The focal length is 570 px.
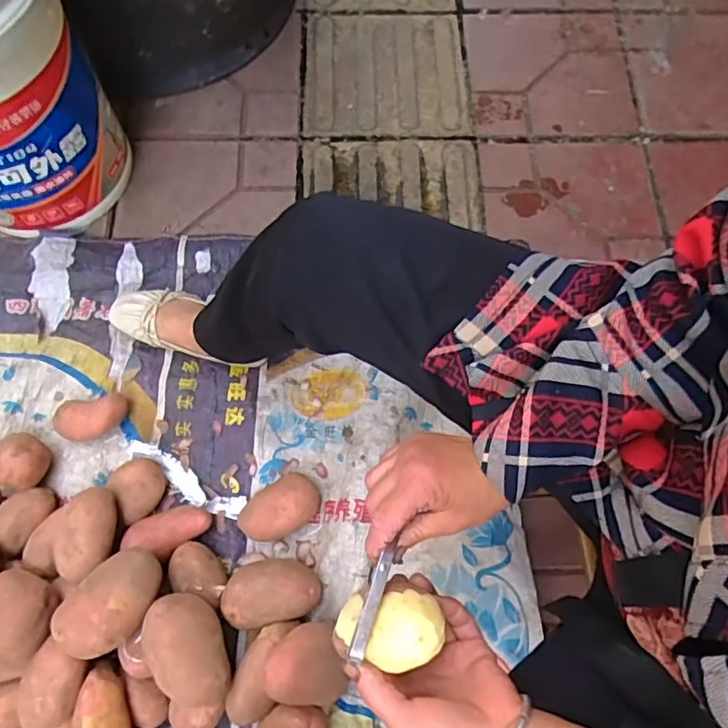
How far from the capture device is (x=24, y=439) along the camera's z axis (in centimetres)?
75.3

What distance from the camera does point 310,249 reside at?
0.444m

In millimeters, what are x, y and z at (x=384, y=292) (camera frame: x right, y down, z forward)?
(15, -55, 437)

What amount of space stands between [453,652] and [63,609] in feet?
1.485

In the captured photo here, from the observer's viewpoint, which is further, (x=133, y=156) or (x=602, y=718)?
(x=133, y=156)

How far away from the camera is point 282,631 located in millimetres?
688

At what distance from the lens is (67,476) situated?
786 millimetres

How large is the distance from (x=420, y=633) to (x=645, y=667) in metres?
0.161

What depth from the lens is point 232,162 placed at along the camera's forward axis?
3.166 ft

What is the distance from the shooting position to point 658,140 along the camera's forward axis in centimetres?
101.0

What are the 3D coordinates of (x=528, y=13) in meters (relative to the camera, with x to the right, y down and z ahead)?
(0.317, -0.675, 1.101)

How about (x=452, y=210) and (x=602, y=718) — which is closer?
(x=602, y=718)

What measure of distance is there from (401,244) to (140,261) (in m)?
0.570

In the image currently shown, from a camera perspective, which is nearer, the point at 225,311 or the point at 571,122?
the point at 225,311

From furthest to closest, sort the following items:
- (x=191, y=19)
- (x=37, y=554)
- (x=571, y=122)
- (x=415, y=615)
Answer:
(x=571, y=122), (x=191, y=19), (x=37, y=554), (x=415, y=615)

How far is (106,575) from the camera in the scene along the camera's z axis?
0.654 meters

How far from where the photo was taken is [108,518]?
70.9 cm

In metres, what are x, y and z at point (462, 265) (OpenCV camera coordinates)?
(0.078, -0.078, 0.454)

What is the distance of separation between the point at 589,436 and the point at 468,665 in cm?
19.0

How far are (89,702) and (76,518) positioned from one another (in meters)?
0.201

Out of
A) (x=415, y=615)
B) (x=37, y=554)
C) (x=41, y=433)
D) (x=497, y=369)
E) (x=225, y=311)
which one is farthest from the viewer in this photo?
(x=41, y=433)

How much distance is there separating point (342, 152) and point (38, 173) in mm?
470

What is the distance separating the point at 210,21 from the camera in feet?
3.033
